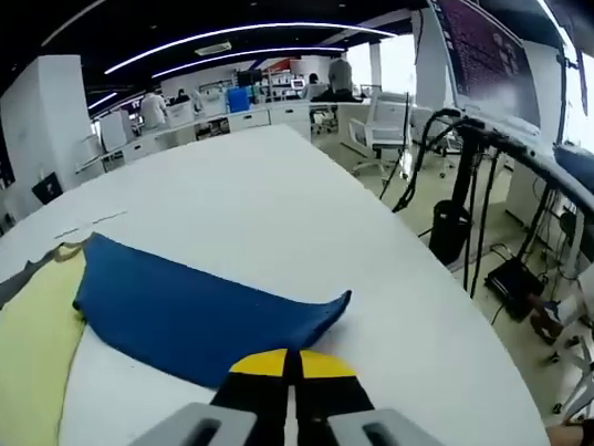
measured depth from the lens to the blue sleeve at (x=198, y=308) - 19 cm
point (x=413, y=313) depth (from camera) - 16 cm
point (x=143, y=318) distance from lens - 17 cm
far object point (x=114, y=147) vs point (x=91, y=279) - point (x=114, y=147)
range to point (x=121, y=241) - 30 cm
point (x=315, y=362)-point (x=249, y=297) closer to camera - point (x=315, y=362)
